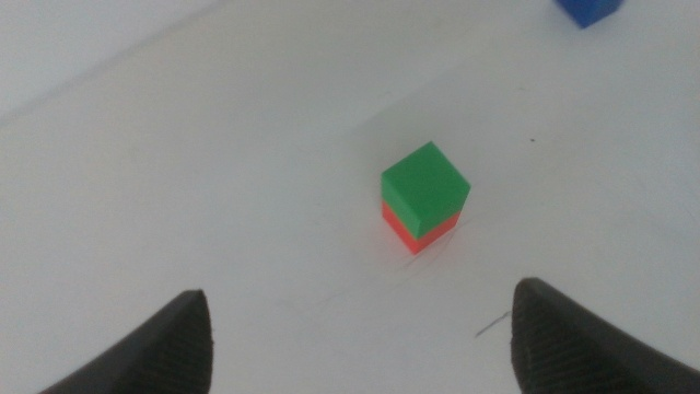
- Euclidean the point at (476, 288)–the point at (678, 252) (cm): 18.5
- true distance the point at (620, 73) to the point at (290, 92) (cm): 35.2
- the point at (620, 73) distance to camera (cm): 52.7
- the point at (328, 194) distance from viewpoint (cm): 49.3
- the point at (290, 92) z-depth (cm): 54.5
- excess range of the point at (444, 70) relative to the point at (476, 288) (cm): 9.9
